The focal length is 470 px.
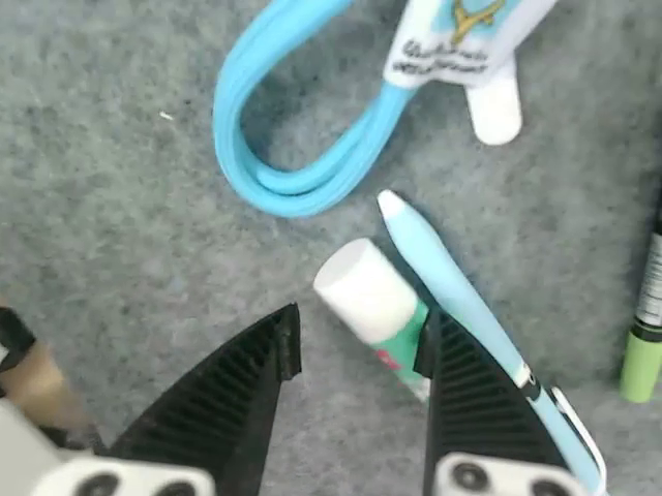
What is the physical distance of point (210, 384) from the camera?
0.099 m

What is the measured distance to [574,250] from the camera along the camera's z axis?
13.8 centimetres

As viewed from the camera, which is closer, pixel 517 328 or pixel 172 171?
pixel 172 171

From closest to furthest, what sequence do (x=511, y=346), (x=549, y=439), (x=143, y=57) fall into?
(x=549, y=439) < (x=143, y=57) < (x=511, y=346)

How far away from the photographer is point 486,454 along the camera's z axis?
3.19 inches

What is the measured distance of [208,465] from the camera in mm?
80

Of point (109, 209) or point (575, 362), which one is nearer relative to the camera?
point (109, 209)

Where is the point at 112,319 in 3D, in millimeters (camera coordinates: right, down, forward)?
(-71, 22, 146)

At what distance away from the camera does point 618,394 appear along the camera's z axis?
16.2 cm

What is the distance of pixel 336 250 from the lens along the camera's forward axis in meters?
0.137

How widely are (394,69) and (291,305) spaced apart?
0.232ft

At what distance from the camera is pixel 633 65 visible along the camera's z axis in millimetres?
117

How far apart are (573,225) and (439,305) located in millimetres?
45

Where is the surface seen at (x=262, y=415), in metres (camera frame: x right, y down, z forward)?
(-0.017, 0.036, 0.101)

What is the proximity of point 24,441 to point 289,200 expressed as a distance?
0.393 ft

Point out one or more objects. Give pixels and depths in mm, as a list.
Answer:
- pale blue pen (455, 296): 134 mm
- white-capped glue stick (367, 296): 127 mm

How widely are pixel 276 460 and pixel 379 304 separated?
0.084 meters

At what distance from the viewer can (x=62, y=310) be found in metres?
0.144
